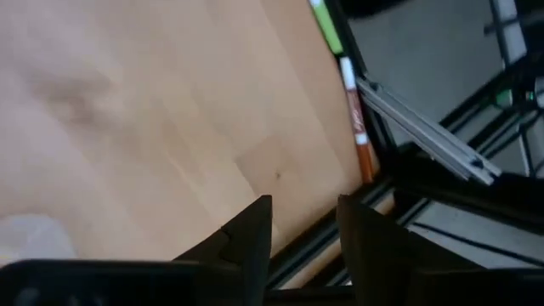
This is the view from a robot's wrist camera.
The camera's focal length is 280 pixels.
Determine if the orange-and-white marker at pixel (357, 127) is positioned left of the end effector. Reply YES or NO. NO.
If the end effector travels 41 centimetres straight along where it's pointed, does it stop short of the orange-and-white marker at pixel (357, 127)? Reply YES or NO. NO.
